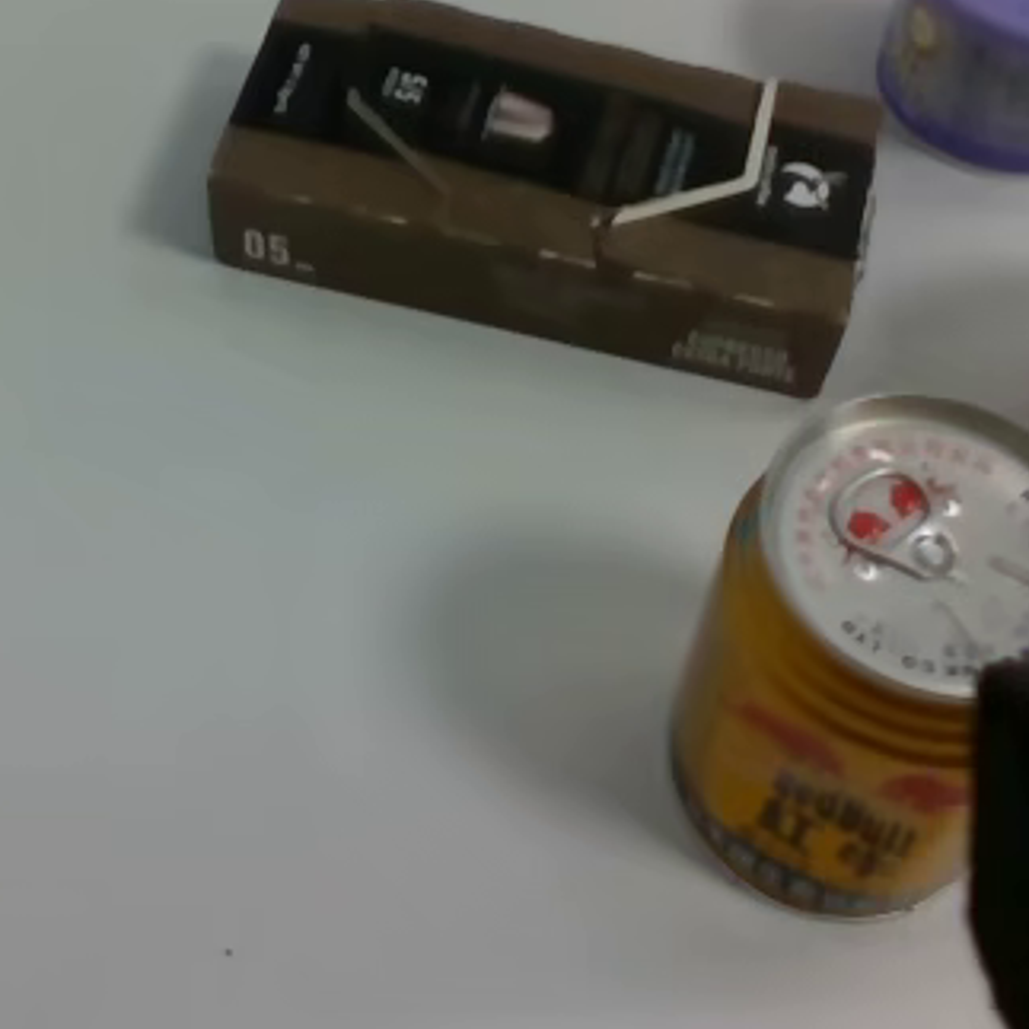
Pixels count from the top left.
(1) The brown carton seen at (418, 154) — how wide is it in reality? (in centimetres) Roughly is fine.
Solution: 8
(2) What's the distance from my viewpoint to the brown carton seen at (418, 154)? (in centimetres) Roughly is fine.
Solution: 47
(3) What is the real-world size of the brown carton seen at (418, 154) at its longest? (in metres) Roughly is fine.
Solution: 0.15
